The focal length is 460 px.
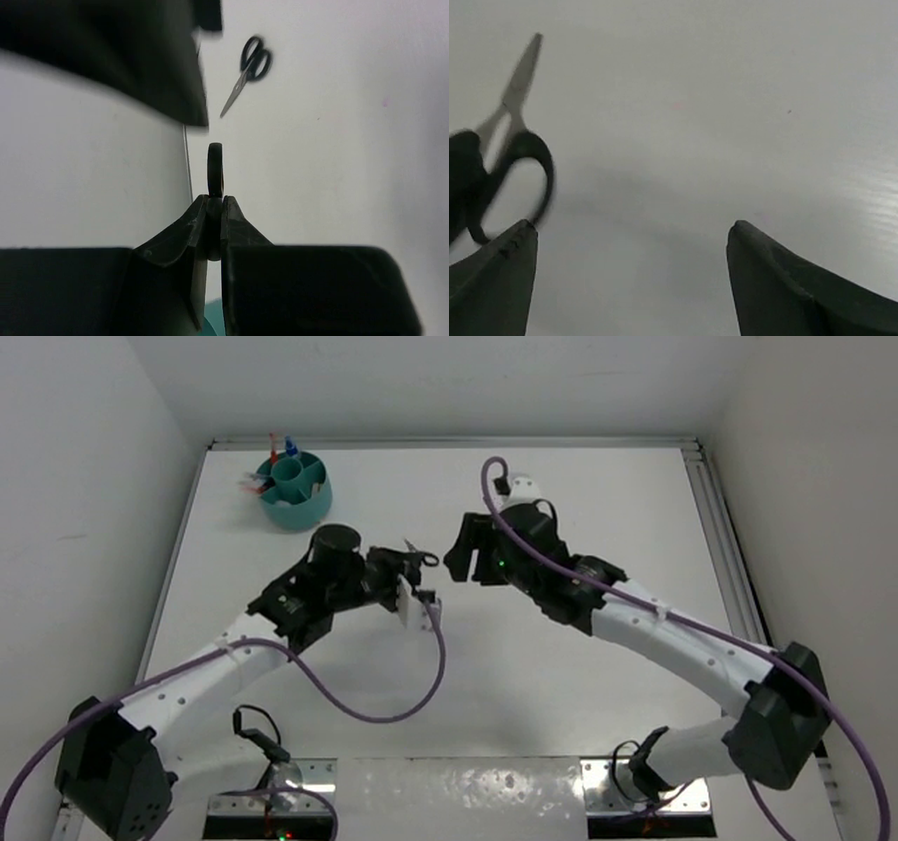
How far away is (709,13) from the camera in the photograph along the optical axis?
0.375m

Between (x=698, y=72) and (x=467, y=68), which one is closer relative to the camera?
(x=698, y=72)

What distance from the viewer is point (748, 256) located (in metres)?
0.124

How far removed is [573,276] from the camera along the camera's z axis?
39.4 centimetres

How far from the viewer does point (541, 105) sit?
0.423m

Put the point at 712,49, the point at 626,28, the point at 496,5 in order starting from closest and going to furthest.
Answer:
1. the point at 712,49
2. the point at 626,28
3. the point at 496,5

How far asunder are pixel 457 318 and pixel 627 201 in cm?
30.3

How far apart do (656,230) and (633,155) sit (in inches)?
2.56

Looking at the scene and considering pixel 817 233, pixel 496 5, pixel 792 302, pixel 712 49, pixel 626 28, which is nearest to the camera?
pixel 792 302

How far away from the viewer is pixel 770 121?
0.350 meters

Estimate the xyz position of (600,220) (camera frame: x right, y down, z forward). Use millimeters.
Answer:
(-62, 45, 390)

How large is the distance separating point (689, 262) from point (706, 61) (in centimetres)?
16.0

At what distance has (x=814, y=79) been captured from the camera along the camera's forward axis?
342 millimetres

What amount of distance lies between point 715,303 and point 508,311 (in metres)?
0.258

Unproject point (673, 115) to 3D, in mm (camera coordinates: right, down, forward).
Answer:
(0, -43, 377)

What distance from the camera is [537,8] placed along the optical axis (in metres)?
0.436

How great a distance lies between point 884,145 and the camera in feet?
1.058

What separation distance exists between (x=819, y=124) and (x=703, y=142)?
0.283 ft

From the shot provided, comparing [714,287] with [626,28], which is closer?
[714,287]

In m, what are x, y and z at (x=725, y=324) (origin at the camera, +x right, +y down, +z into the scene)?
(0.039, 0.116, 0.346)

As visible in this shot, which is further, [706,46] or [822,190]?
[706,46]

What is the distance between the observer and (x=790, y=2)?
1.158 ft

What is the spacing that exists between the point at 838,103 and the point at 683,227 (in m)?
0.146
